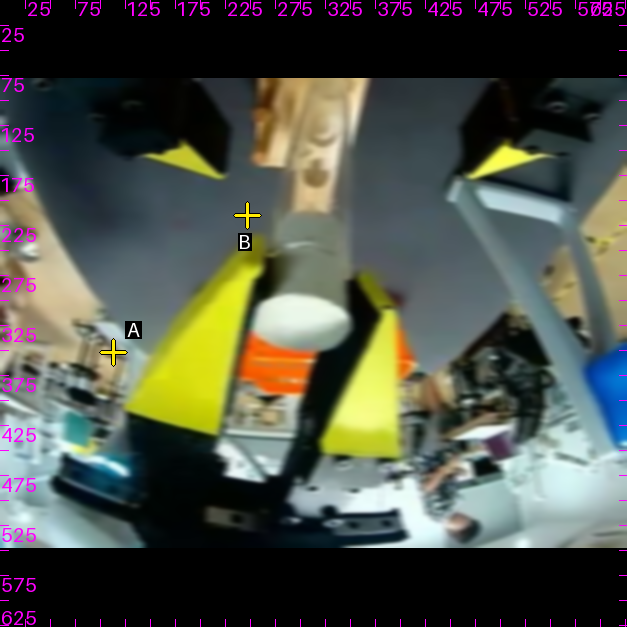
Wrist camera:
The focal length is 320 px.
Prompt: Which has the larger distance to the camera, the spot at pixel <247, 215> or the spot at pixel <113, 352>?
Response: The spot at pixel <113, 352>.

